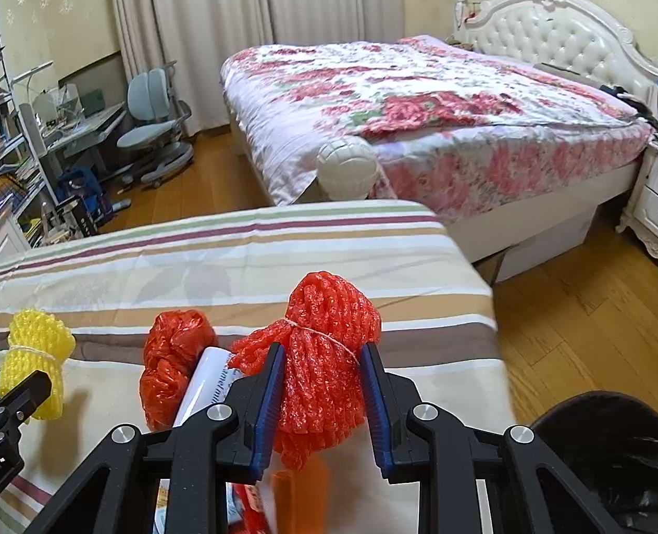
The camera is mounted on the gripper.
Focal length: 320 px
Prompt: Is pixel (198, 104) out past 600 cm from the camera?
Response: No.

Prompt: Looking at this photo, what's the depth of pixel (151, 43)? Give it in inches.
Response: It's about 68.9 in away.

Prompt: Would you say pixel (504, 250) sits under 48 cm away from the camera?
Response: No.

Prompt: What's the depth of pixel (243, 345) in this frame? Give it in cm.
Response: Roughly 12.6 cm from the viewpoint.

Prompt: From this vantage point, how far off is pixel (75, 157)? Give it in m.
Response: Pixel (75, 157) sits about 1.662 m away.

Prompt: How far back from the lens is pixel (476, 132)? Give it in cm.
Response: Close to 55.4 cm.

